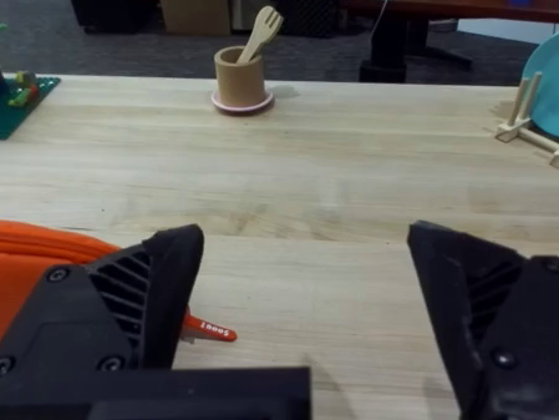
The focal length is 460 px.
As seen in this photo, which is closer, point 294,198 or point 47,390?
point 47,390

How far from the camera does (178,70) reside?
2.777 metres

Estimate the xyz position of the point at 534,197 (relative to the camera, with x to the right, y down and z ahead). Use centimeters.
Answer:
(24.9, -1.2, 43.1)

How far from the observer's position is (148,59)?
115.00 inches

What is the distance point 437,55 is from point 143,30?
6.758 ft

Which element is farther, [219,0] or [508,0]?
[219,0]

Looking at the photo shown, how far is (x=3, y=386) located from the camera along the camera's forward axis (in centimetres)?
10.6

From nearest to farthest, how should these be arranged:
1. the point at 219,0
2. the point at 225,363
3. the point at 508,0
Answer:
1. the point at 225,363
2. the point at 508,0
3. the point at 219,0

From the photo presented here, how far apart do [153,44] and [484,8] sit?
96.08 inches

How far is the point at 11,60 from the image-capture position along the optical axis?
2985 millimetres

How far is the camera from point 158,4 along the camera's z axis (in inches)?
137.37

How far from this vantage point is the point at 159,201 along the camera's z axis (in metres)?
0.450

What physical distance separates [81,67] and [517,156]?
292.1 cm

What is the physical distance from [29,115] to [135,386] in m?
0.589

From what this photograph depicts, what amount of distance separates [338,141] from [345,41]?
2753mm

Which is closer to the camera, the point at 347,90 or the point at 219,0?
the point at 347,90

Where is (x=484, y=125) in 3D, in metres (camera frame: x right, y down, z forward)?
(0.247, -0.102, 0.534)

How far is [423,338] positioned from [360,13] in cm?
116.3

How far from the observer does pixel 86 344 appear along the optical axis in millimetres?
117

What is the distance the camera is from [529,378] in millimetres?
100

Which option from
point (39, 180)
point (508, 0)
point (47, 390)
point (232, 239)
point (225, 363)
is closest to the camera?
point (47, 390)

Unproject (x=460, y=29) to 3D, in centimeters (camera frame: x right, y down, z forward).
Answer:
(119.7, -120.0, 293.8)

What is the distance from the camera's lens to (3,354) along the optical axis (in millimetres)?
116
